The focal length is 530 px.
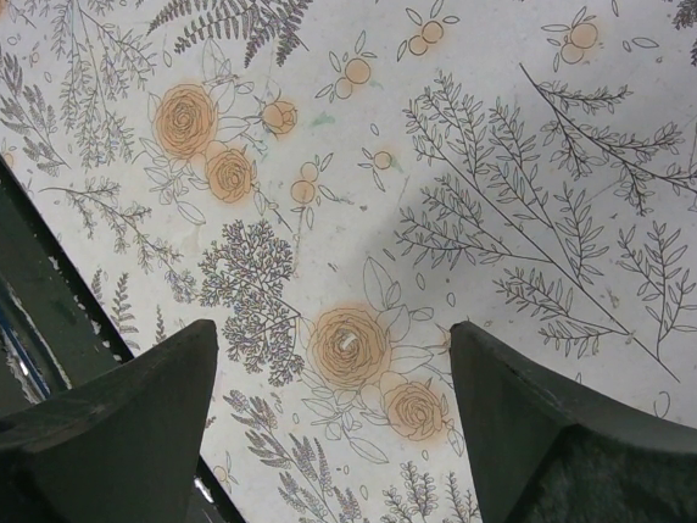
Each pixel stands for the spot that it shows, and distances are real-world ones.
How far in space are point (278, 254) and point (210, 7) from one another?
0.433 feet

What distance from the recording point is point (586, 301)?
21.3cm

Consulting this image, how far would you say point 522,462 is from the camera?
0.299 ft

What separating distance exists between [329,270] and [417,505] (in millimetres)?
115

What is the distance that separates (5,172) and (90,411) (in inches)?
12.74

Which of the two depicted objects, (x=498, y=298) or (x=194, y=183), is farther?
(x=194, y=183)

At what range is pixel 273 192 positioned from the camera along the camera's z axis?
26.1 centimetres

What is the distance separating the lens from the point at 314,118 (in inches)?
9.90

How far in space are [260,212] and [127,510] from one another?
19.0cm

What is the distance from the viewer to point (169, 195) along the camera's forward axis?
283 millimetres

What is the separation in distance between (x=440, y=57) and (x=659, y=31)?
0.083 metres

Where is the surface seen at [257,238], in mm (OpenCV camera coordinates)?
(-46, -12, 265)

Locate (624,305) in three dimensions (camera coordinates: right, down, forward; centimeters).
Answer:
(10.8, 1.7, 20.8)

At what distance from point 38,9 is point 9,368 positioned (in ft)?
0.732

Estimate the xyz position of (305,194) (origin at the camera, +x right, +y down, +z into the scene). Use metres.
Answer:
(-0.021, -0.032, 0.255)

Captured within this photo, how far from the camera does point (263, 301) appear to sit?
0.265m

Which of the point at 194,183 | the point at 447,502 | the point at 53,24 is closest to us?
the point at 447,502

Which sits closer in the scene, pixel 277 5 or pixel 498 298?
pixel 498 298

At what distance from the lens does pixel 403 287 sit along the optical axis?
239 millimetres

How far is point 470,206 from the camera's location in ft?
0.746

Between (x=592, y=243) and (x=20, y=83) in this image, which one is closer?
(x=592, y=243)

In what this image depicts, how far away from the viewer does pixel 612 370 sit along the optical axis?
0.210 metres

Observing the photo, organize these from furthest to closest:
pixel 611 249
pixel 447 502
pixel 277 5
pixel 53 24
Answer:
pixel 53 24 > pixel 277 5 > pixel 447 502 > pixel 611 249
